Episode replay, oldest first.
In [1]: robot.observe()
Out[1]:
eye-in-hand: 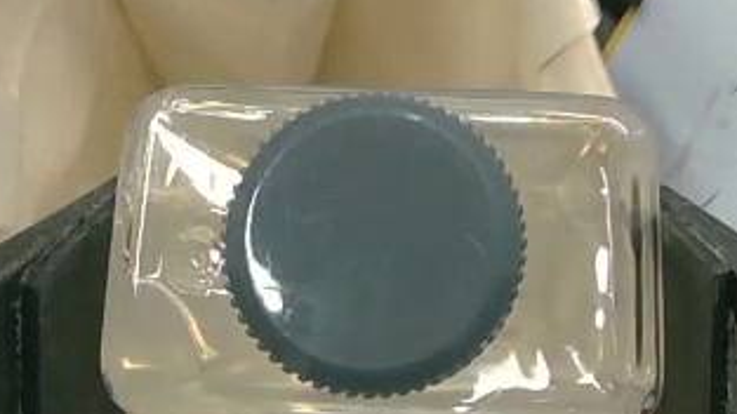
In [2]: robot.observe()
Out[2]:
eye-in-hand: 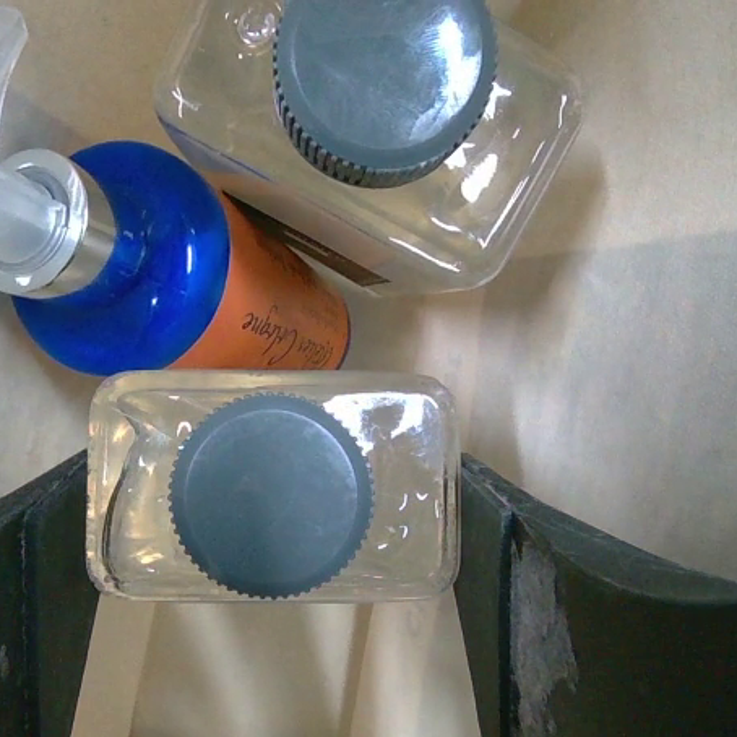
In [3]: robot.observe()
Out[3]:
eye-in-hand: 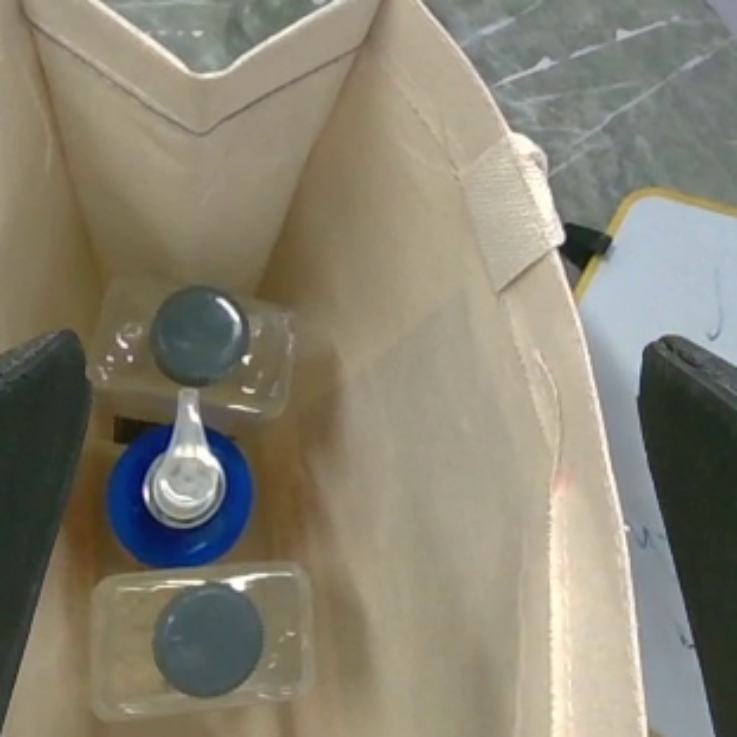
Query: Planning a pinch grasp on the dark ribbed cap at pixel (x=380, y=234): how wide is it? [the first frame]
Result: 3.5 centimeters.
